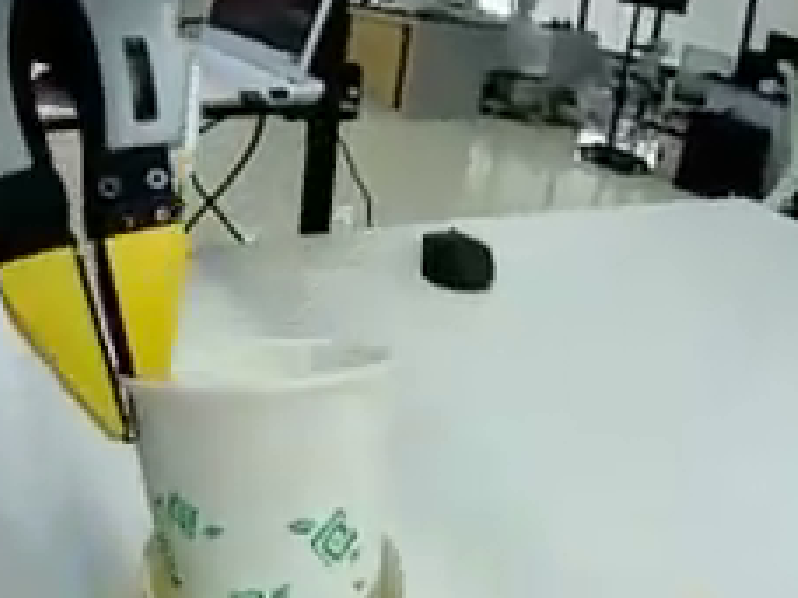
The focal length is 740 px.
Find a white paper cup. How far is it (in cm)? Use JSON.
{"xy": [267, 442], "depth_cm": 15.6}
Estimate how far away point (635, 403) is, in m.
0.508
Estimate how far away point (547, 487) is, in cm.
41.1
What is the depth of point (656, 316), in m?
0.657
